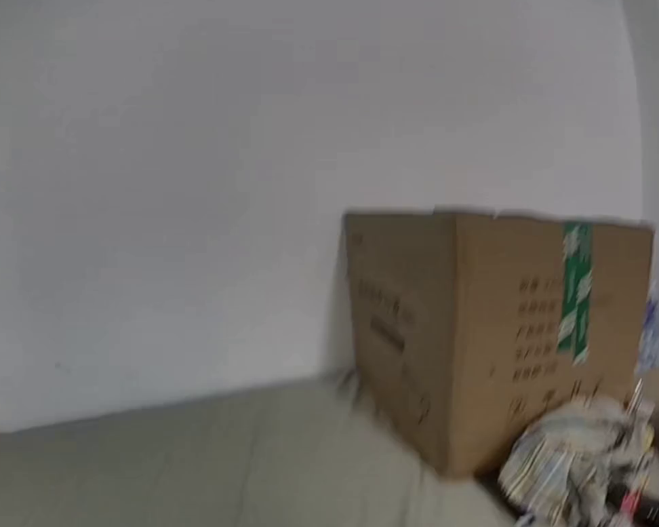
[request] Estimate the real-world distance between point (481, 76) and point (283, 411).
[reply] about 121.1 centimetres
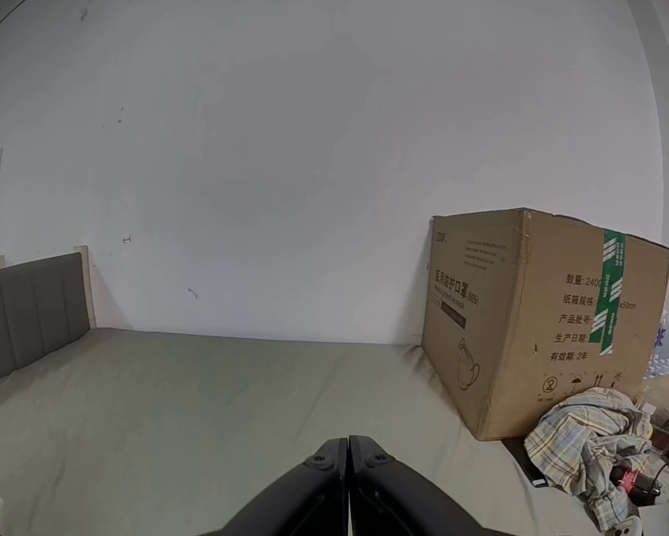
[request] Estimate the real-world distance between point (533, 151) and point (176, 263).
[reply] about 151.7 centimetres
